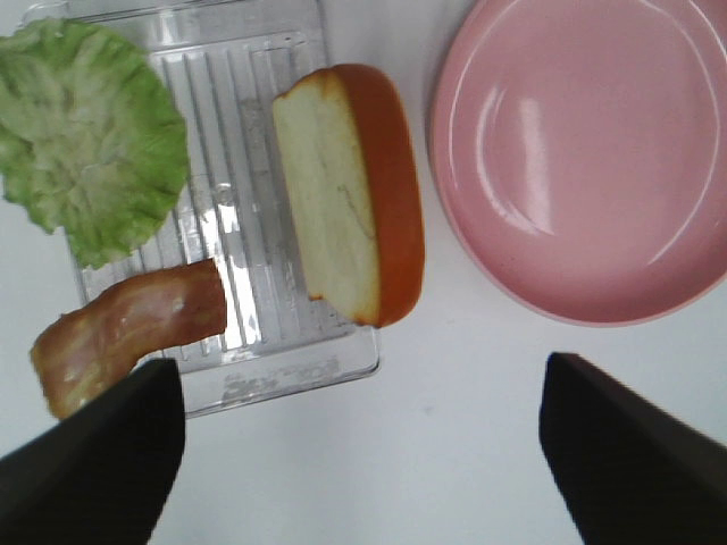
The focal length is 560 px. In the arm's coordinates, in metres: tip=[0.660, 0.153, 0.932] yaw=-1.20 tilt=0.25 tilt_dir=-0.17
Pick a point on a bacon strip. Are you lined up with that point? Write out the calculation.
Bacon strip: pixel (167, 307)
Going straight down, the gripper lands at: (313, 265)
Offset right in the picture ≈ -0.076 m
Offset up in the picture ≈ -0.030 m
Picture right, in the arm's axes = (cos(yaw), sin(yaw)) = (cos(-1.20), sin(-1.20)) = (0.362, -0.932)
Picture up, in the arm's axes = (-sin(yaw), cos(yaw)) = (0.932, 0.362)
Move = offset right × picture right + offset up × picture up = -0.076 × (0.362, -0.932) + (-0.030) × (0.932, 0.362) = (-0.055, 0.060) m
New position = tip + move = (0.660, 0.153) + (-0.055, 0.060) = (0.605, 0.213) m
Length of the move = √((-0.055)² + 0.060²) = 0.081 m
Lined up (within 0.02 m)? 0.081 ≥ 0.02, so no
